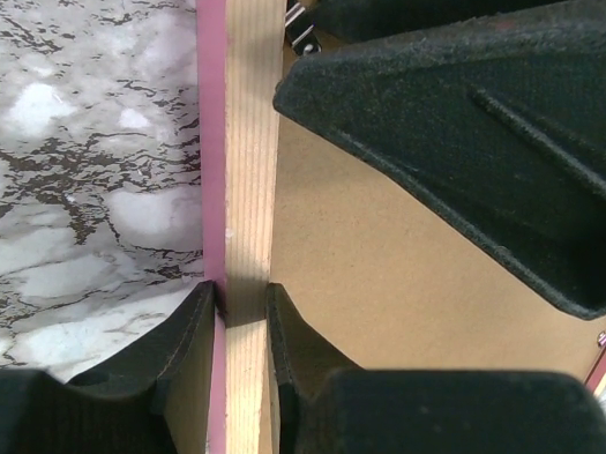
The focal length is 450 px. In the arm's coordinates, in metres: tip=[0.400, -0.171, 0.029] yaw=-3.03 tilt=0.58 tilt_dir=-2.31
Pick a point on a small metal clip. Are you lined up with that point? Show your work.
Small metal clip: at (299, 27)
Spot straight below the gripper: (240, 292)
Gap right in the picture: about 0.019 m
Gap up in the picture: about 0.079 m
Picture right, in the arm's axes = (cos(yaw), sin(yaw)) = (cos(-3.03), sin(-3.03)) = (-0.994, -0.111)
Picture up, in the arm's axes = (-sin(yaw), cos(yaw)) = (0.111, -0.994)
Move = gap right * picture right + gap up * picture up = 0.019 * (-0.994, -0.111) + 0.079 * (0.111, -0.994) = (-0.010, -0.081) m
New position = tip + move = (0.400, -0.171) + (-0.010, -0.081) = (0.390, -0.252) m
Distance to move = sqrt((-0.010)^2 + (-0.081)^2) = 0.082 m
Lined up (within 0.02 m)? 0.082 >= 0.02, so no
